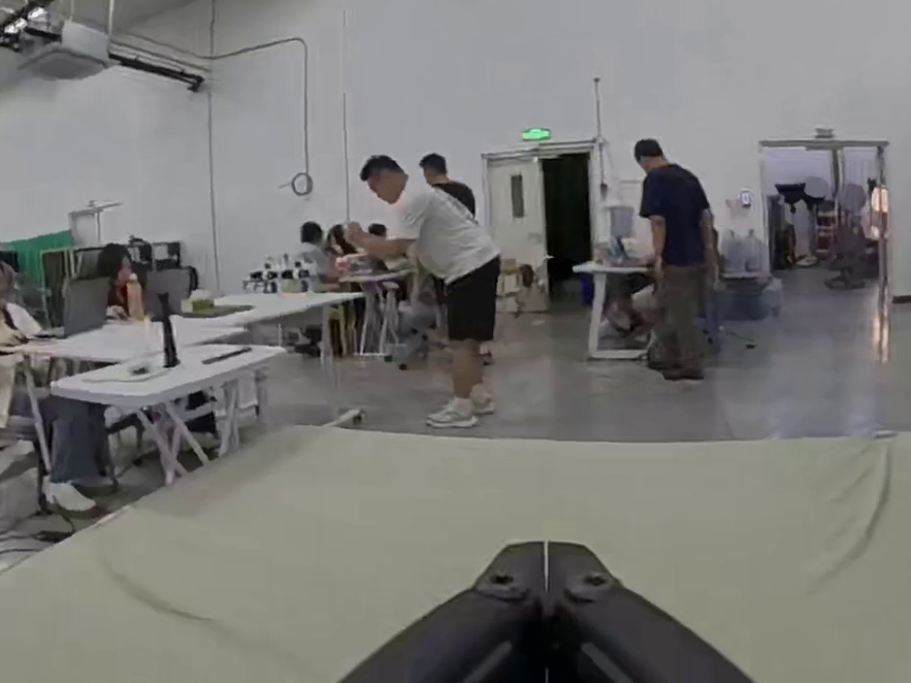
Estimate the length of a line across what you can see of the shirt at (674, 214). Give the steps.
True size ≈ 69.5 cm
Endpoints: (671, 265), (677, 165)
Apparent size = √((677 - 671)² + (265 - 165)²) = 100 px
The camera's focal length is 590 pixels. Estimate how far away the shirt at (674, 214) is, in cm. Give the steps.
Depth = focal length · true size / apparent size = 590 · 69.5 / 100 = 410.1 cm
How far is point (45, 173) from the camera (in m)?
8.31
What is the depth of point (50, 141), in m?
8.26
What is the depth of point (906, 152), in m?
6.45
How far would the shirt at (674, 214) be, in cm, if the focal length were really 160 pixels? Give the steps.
Depth = focal length · true size / apparent size = 160 · 69.5 / 100 = 111.2 cm
